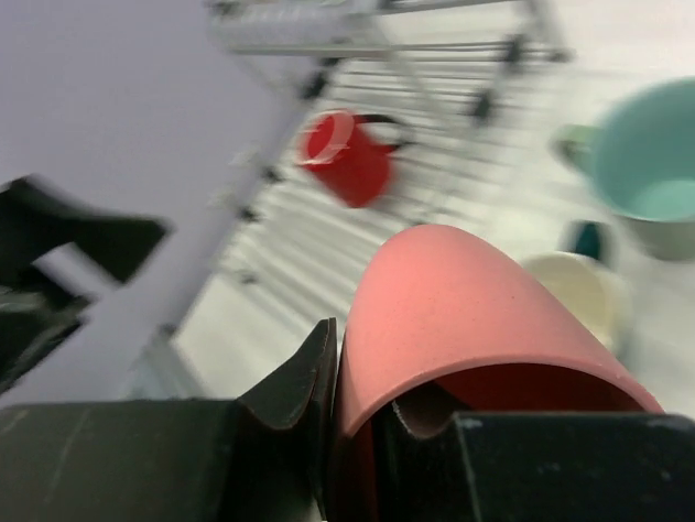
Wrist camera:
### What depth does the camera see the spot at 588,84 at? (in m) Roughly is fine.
Its depth is about 0.45m.

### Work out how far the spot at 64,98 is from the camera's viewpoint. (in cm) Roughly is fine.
Maybe 57cm.

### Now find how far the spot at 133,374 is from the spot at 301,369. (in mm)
Around 778mm, point to point.

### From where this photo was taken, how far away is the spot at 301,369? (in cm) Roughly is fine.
The spot at 301,369 sits about 10cm away.

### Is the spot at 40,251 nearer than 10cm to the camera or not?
No

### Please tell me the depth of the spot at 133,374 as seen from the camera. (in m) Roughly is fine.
The camera is 0.76m from the spot at 133,374.

